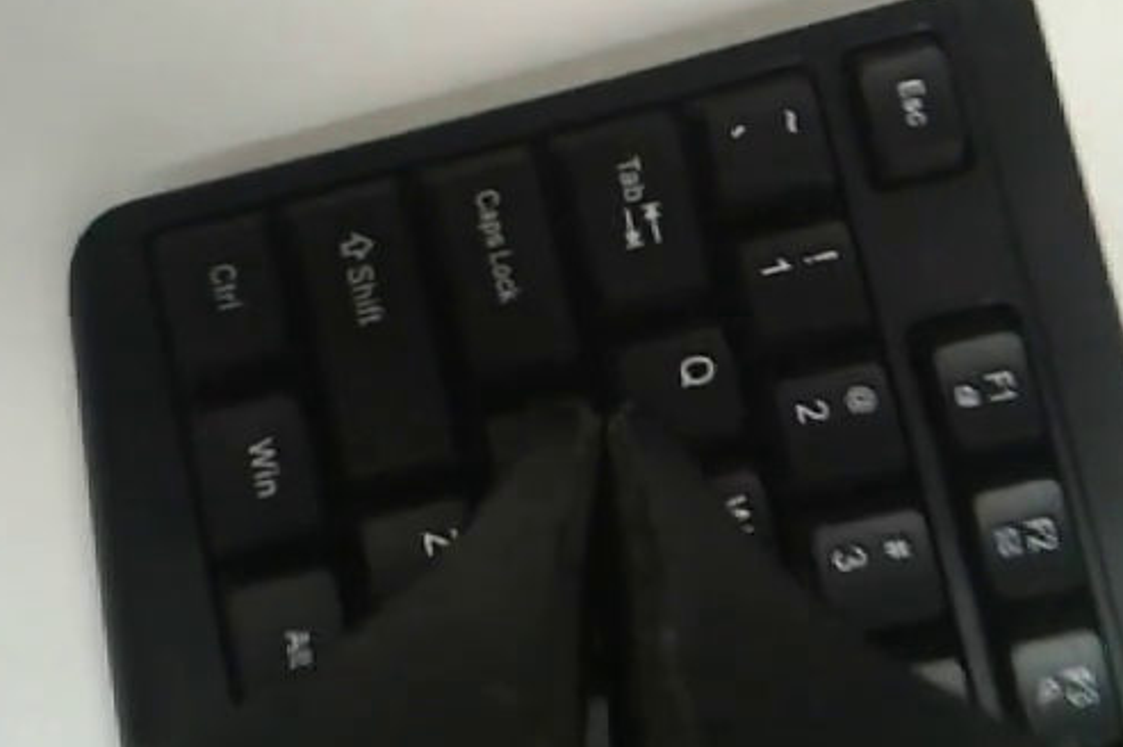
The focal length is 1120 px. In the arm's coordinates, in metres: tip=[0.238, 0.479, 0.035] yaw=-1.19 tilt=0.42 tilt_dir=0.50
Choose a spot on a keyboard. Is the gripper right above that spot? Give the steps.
Keyboard: at (809, 240)
Going straight down, the gripper lands at: (609, 481)
Offset right in the image ≈ 0.026 m
Offset up in the image ≈ 0.035 m
Image right, in the arm's axes = (cos(yaw), sin(yaw)) = (cos(-1.19), sin(-1.19)) = (0.372, -0.928)
Image up, in the arm's axes = (-sin(yaw), cos(yaw)) = (0.928, 0.372)
Move = offset right · image right + offset up · image up = 0.026 · (0.372, -0.928) + 0.035 · (0.928, 0.372) = (0.042, -0.011) m
New position = tip + move = (0.238, 0.479) + (0.042, -0.011) = (0.280, 0.468) m
Distance to move = √(0.042² + (-0.011)²) = 0.043 m
Lined up (within 0.02 m)? 0.043 ≥ 0.02, so no
